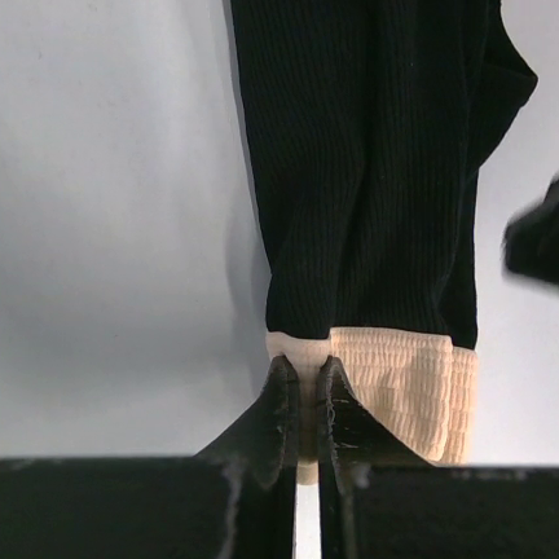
Query: what sideways move puts the gripper in line with the black cloth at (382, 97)?
Result: 22 mm right.
